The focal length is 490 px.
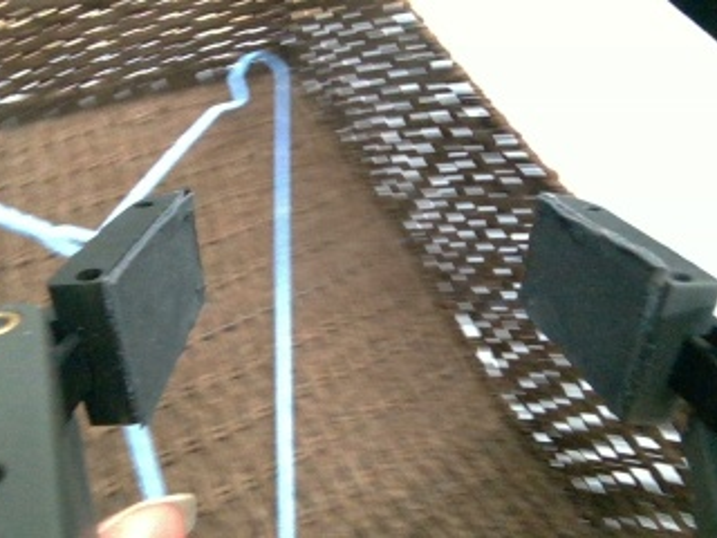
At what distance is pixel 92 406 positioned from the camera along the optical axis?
0.255ft

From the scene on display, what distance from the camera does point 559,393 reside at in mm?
237

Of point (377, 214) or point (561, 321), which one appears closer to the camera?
point (561, 321)

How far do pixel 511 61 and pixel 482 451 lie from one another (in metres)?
0.361

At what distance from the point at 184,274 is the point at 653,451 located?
0.201 meters

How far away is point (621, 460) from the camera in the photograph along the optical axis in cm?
21.8

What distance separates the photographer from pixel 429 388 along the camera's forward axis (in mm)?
264

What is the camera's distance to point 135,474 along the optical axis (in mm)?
208

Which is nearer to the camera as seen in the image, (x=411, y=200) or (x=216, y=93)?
(x=411, y=200)

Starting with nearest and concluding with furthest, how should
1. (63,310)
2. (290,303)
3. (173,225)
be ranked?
(63,310), (173,225), (290,303)

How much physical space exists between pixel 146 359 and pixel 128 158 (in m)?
0.246

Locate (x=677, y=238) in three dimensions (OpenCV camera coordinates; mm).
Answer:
(251, -24, 392)

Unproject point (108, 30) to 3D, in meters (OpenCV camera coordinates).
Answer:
(-0.149, -0.142, 0.281)

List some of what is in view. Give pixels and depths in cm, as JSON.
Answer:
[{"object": "basket", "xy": [359, 335], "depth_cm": 27.0}]

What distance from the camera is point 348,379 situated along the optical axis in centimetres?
25.6

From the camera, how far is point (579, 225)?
95 mm

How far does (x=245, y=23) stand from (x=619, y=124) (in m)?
0.340

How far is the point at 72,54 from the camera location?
0.921ft
